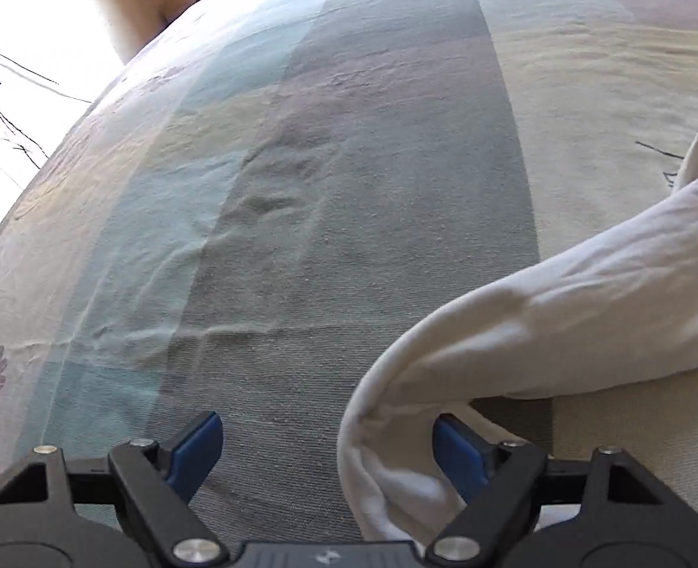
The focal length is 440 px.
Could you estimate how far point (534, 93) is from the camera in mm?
299

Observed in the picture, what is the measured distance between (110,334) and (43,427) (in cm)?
10.1

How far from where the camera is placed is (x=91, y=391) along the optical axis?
0.285m

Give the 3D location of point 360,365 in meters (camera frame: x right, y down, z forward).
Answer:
(0.006, 0.041, 0.220)

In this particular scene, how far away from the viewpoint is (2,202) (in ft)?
3.602

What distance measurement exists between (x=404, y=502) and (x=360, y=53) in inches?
17.23

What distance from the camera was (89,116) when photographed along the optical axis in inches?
32.34

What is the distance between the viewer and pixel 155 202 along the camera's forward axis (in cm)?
40.3

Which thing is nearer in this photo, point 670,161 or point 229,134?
point 670,161

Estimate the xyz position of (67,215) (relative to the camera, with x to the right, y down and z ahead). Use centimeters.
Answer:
(-37.2, -9.7, 50.0)

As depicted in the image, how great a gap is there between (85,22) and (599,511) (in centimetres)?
214.8

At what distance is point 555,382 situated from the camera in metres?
0.159

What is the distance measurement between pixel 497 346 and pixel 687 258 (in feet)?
0.296

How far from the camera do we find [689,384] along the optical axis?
5.96 inches

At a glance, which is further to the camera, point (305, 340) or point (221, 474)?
point (305, 340)

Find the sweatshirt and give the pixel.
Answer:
[540,319]

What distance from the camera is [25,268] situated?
0.473 m

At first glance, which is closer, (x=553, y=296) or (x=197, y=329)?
(x=553, y=296)
